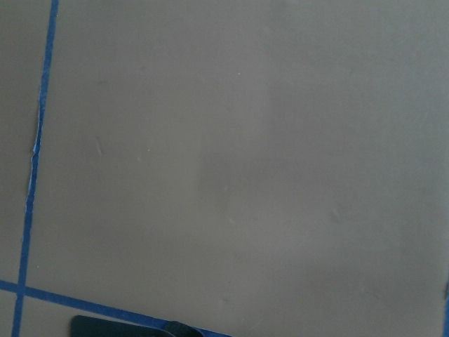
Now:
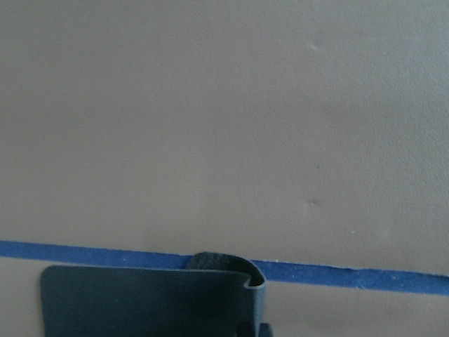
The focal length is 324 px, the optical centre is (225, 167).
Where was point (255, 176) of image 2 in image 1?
[197, 281]
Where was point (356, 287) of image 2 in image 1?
out of view
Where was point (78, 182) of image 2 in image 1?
[103, 268]
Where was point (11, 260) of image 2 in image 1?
[59, 305]
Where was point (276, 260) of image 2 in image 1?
[204, 328]
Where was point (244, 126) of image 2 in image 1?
[195, 254]
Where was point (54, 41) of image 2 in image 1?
[101, 189]
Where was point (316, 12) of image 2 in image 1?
[236, 203]
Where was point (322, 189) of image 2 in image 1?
[230, 294]
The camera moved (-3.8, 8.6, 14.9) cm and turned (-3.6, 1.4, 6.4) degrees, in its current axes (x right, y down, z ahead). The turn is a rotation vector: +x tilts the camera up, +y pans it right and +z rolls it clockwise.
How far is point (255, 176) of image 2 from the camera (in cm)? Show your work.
Same point in image 1: (197, 281)
Lens distortion: small
Corrected for the turn = (197, 281) rotated by (3.6, -1.4, -6.4) degrees = (201, 262)
Shift in y = 262 − 176 = 86 px
Pixels from centre = 262 − 167 = 95 px
Depth = (focal length × move down − pixels from centre × move ahead) / shift = (324 × 8.6 − 95 × 14.9) / 86 = (2786.4 − 1415.5) / 86 = 1370.9 / 86 = 15.9 cm
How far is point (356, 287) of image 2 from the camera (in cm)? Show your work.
Same point in image 1: out of view, so can't triangulate
Estimated depth ≈ 15.5 cm
